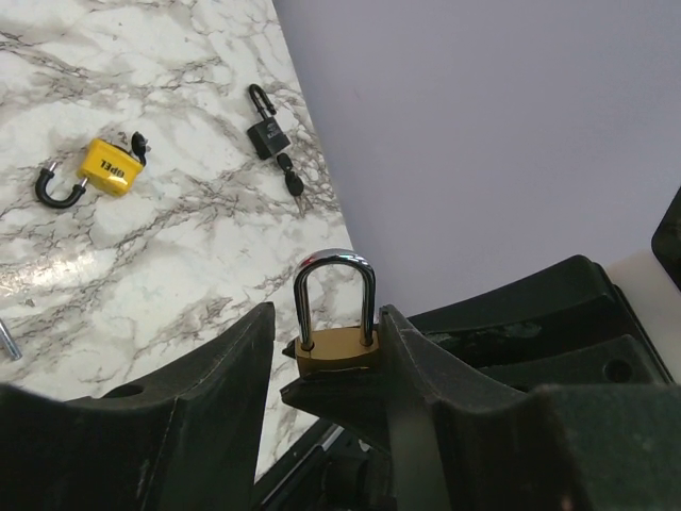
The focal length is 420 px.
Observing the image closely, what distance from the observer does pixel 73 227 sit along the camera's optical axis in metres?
0.38

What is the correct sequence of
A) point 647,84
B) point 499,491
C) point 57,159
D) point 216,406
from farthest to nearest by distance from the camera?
point 647,84 > point 57,159 > point 216,406 > point 499,491

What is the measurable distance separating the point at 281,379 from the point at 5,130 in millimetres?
388

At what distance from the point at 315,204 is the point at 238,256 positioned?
19.7 centimetres

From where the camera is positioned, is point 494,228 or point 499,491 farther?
point 494,228

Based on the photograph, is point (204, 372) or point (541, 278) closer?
point (204, 372)

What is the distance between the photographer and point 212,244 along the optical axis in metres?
0.50

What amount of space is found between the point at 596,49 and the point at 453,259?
1.155 feet

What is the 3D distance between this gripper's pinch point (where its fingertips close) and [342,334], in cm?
1.2

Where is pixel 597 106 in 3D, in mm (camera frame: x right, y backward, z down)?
(341, -553, -206)

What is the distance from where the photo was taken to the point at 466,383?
0.08 metres

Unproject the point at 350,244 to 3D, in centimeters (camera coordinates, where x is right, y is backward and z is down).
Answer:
(1.3, -74.9, -2.9)

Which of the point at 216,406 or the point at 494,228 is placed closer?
the point at 216,406

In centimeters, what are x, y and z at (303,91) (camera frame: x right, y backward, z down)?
(-7.3, -76.6, -31.3)

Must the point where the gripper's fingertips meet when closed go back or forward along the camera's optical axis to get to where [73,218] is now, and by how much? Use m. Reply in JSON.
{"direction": "forward", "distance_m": 0.229}

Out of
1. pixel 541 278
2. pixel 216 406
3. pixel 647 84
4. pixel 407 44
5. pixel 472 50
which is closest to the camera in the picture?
pixel 216 406

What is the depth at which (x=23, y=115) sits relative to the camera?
0.36m

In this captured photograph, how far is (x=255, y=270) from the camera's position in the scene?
548 mm

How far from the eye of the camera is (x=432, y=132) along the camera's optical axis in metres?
0.67

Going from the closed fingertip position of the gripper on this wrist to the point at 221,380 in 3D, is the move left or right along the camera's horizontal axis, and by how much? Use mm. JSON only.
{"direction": "left", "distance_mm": 18}

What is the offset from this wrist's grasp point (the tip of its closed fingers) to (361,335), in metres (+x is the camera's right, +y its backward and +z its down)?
(0.013, -0.002, 0.008)

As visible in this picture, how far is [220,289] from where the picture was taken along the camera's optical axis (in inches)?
19.52

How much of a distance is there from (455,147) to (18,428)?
684mm

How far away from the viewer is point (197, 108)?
52.3 centimetres

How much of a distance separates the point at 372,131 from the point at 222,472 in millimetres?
695

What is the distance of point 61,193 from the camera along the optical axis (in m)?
0.37

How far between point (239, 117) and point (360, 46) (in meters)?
0.26
